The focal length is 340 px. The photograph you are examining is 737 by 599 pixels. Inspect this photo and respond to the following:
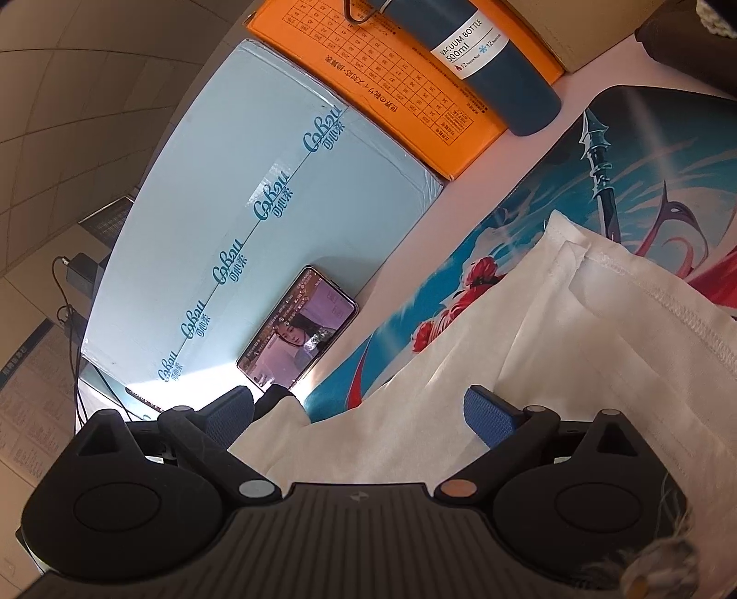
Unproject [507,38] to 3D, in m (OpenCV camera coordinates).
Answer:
(0.133, -0.236, 0.211)

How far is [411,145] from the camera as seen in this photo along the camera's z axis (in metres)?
0.33

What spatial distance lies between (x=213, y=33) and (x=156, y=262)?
381.5 cm

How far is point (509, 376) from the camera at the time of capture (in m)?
0.15

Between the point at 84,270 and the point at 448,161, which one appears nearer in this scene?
the point at 448,161

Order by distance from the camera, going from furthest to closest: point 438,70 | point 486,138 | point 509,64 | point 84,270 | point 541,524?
point 84,270
point 486,138
point 438,70
point 509,64
point 541,524

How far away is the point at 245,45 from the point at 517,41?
281 millimetres

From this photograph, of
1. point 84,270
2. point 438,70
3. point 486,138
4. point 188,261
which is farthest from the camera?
point 84,270

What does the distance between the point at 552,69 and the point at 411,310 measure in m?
0.30

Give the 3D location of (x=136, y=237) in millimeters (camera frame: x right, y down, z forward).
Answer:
(-253, -80, 333)

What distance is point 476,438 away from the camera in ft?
0.46

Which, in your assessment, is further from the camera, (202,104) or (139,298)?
(139,298)

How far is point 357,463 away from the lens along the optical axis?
0.20 meters

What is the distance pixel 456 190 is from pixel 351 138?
0.12 meters

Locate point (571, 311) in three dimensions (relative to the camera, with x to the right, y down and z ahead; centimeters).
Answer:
(9.7, 0.2, 13.4)

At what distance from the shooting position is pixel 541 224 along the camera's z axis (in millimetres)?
193

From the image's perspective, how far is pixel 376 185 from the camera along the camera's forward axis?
34.8 centimetres

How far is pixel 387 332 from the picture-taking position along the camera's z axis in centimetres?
28.7

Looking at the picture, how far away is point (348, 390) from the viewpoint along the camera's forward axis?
0.933ft

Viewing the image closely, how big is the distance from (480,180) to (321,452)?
276mm

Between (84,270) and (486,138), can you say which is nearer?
(486,138)

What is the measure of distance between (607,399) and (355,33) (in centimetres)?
36.1

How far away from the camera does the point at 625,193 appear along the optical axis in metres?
0.14
